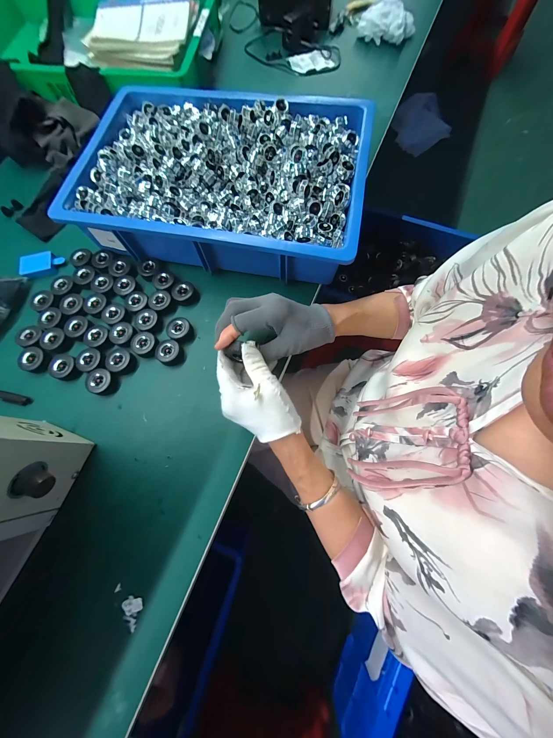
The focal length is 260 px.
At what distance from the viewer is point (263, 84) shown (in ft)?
2.051

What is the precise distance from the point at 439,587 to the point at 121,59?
97.7cm

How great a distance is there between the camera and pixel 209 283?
1.446 feet

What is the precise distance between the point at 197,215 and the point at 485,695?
558 mm

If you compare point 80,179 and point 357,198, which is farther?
point 80,179

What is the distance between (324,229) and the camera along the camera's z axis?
37.6 cm

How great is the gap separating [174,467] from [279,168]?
1.519 ft

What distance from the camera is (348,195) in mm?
367

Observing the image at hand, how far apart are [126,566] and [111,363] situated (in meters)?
0.266

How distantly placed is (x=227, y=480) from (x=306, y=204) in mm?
412

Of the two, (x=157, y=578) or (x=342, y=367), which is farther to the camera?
(x=342, y=367)

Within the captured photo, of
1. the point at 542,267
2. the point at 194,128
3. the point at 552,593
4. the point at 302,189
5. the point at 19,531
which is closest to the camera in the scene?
the point at 552,593

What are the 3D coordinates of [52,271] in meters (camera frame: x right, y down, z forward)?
(-0.386, -0.168, 0.446)

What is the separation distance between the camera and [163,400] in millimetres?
381

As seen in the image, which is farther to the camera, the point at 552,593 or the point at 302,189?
the point at 302,189

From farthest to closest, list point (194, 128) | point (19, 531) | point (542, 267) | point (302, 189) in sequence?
point (194, 128)
point (302, 189)
point (19, 531)
point (542, 267)

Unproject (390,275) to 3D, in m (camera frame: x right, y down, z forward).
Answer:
(0.315, -0.257, 0.716)

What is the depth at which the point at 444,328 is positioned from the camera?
0.910ft

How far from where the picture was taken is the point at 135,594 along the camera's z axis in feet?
1.017

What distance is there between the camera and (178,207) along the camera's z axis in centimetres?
40.1

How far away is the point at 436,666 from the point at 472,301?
31.2 centimetres

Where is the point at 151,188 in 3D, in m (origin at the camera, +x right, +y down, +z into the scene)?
(-0.194, -0.279, 0.402)

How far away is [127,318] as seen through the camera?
41.0cm
